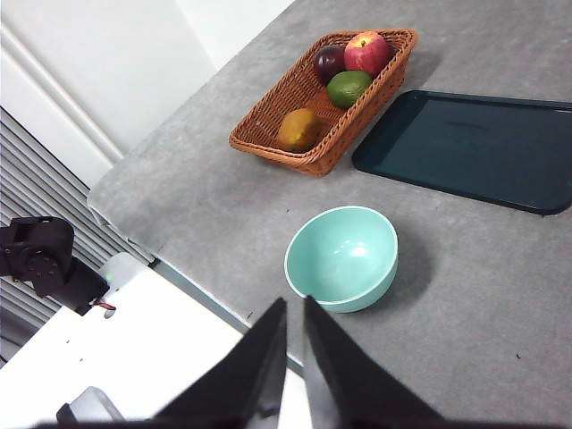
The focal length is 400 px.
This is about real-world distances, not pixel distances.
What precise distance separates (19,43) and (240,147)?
105.5 centimetres

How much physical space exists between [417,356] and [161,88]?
148.1cm

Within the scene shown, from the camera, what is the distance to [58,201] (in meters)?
1.44

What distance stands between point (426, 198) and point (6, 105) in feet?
4.38

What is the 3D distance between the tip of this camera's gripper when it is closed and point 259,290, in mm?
376

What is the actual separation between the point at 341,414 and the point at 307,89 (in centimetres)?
67.7

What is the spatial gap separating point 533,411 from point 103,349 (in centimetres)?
48.7

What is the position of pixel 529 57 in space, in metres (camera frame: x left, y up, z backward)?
(-0.327, 0.216, -0.560)

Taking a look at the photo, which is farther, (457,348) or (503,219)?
(503,219)

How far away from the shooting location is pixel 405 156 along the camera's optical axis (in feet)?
1.74

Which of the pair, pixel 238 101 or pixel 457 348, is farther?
pixel 238 101

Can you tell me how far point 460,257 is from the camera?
412 millimetres

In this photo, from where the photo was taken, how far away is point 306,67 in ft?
2.28

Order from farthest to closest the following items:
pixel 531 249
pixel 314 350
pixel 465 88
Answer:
pixel 465 88 → pixel 531 249 → pixel 314 350

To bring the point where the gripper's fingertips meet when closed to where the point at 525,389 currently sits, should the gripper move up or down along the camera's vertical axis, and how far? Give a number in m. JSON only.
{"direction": "down", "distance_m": 0.109}

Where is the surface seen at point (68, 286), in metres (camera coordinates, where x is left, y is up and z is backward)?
(0.307, -0.100, -0.554)

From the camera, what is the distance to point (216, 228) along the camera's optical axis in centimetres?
59.8

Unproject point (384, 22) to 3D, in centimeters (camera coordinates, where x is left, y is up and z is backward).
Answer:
(-17.8, 37.2, -78.9)

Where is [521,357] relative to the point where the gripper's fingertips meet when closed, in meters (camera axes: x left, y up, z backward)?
(-0.187, -0.089, -0.211)

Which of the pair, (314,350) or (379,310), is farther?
(379,310)

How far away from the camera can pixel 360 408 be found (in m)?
0.07

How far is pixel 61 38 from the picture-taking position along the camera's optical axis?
1.29 meters

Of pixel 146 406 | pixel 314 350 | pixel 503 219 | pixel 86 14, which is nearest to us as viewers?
pixel 314 350

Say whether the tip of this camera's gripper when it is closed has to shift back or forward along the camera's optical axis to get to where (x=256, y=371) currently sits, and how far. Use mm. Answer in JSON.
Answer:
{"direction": "back", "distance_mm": 43}

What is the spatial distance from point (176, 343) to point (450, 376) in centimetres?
31.2

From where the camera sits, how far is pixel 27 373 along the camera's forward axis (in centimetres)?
55.8

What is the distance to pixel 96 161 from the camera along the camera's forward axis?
1.49 metres
